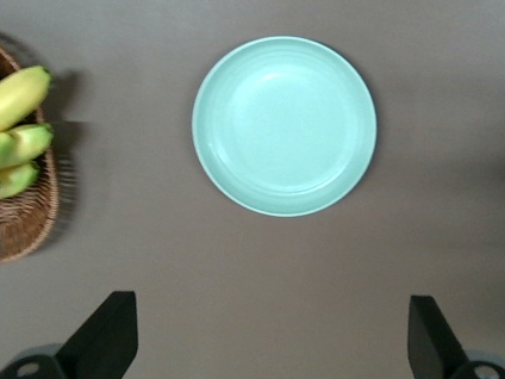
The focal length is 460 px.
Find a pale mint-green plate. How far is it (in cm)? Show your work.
Pixel: (284, 112)
Endpoints: (192, 126), (375, 126)
Size in the image = 375 - 192 = 183 px
True size ≈ 20.0 cm
Distance = focal length * true size / size in the image = 460 * 20.0 / 183 = 50.3 cm
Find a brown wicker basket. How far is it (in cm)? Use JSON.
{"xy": [4, 230], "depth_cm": 55.6}
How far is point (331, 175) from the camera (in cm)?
52.6
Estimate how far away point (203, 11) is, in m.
0.499
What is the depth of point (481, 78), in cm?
50.3
